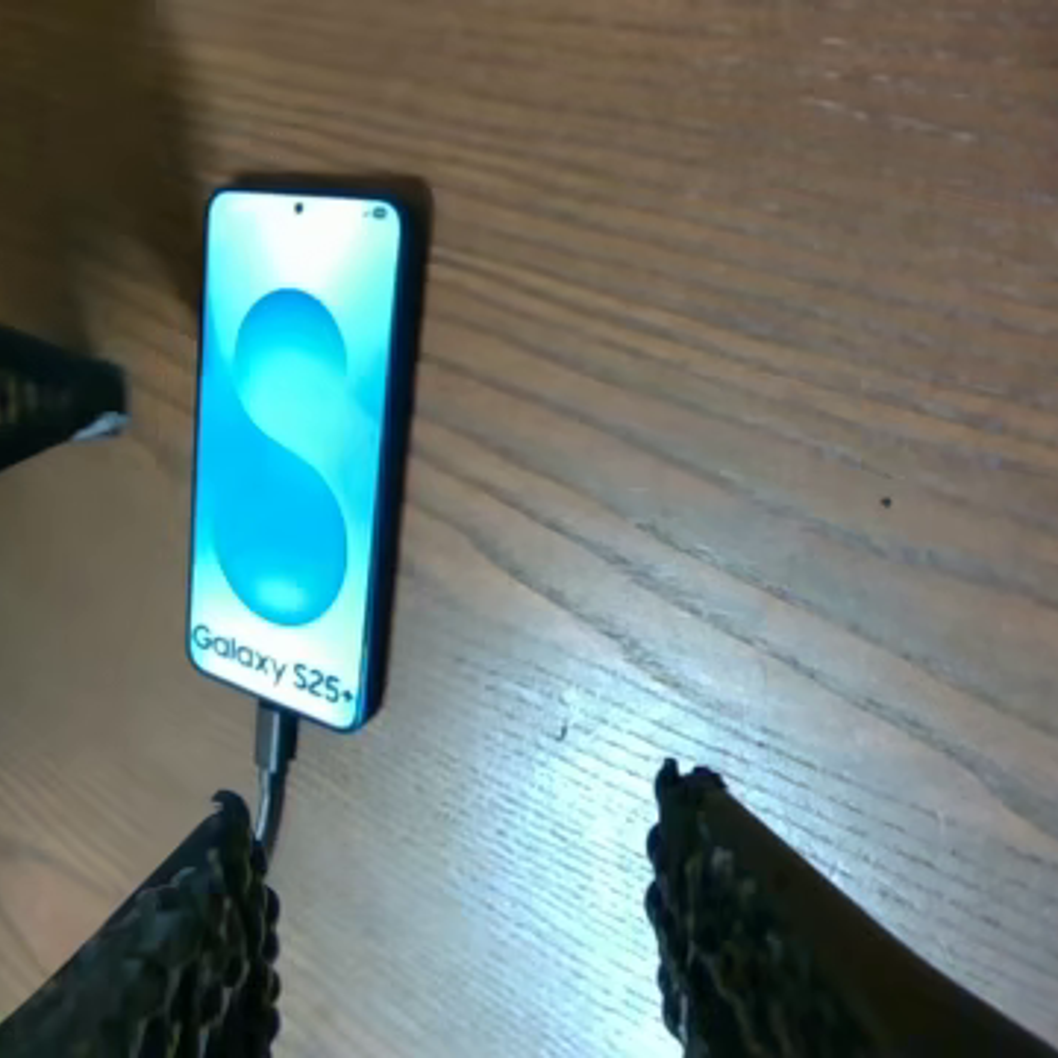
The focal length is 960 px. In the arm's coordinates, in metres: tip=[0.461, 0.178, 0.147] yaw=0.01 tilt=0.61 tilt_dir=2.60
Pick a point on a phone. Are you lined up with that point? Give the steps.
Phone: pixel (315, 251)
Going straight down, the gripper lands at: (766, 605)
Gap right in the picture ≈ -0.123 m
Gap up in the picture ≈ 0.089 m
Picture right, in the arm's axes = (cos(yaw), sin(yaw)) = (cos(0.01), sin(0.01)) = (1.000, 0.010)
Picture up, in the arm's axes = (-sin(yaw), cos(yaw)) = (-0.010, 1.000)
Move = gap right × picture right + gap up × picture up = -0.123 × (1.000, 0.010) + 0.089 × (-0.010, 1.000) = (-0.124, 0.088) m
Target = tip + move = (0.461, 0.178) + (-0.124, 0.088) = (0.337, 0.266) m
Distance to move = √((-0.124)² + 0.088²) = 0.152 m
Lined up (within 0.02 m)? 0.152 ≥ 0.02, so no
